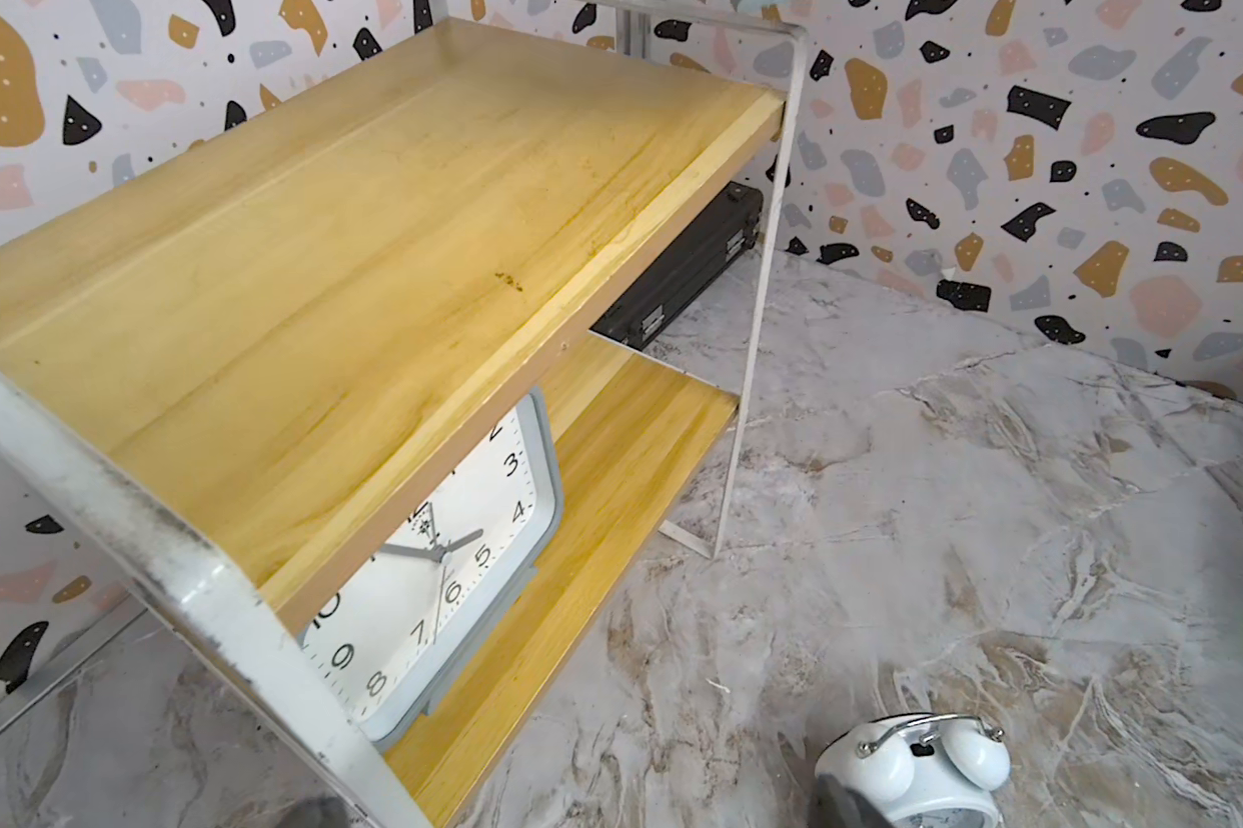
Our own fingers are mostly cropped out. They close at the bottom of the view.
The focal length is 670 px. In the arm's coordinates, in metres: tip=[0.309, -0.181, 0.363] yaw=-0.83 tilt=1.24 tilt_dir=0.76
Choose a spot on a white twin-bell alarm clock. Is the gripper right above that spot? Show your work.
White twin-bell alarm clock: at (924, 763)
Going straight down, the gripper lands: below the picture
Error right in the picture ≈ 0.163 m
Error up in the picture ≈ 0.101 m
Picture right, in the arm's axes = (cos(yaw), sin(yaw)) = (cos(-0.83), sin(-0.83)) = (0.675, -0.738)
Picture up, in the arm's axes = (-sin(yaw), cos(yaw)) = (0.738, 0.675)
Move = error right · picture right + error up · picture up = 0.163 · (0.675, -0.738) + 0.101 · (0.738, 0.675) = (0.185, -0.052) m
Goal = tip + move = (0.309, -0.181) + (0.185, -0.052) = (0.494, -0.233) m
Length of the move = √(0.185² + (-0.052)²) = 0.192 m
Lined up (within 0.02 m)? 0.192 ≥ 0.02, so no
